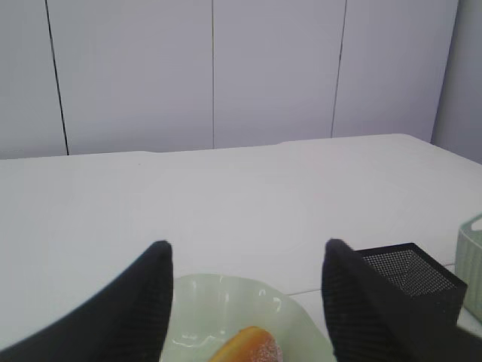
1. What's the fingertip-to-target distance if the target is the bread located at 253,345, in mm? No need to be exact. Say it as you would aloud.
Two hundred twenty-three millimetres
